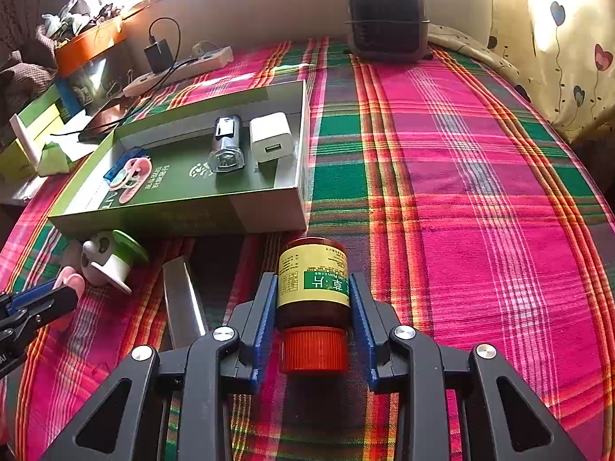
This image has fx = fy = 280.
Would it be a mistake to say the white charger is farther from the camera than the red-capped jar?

no

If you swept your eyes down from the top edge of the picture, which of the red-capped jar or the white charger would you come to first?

the white charger

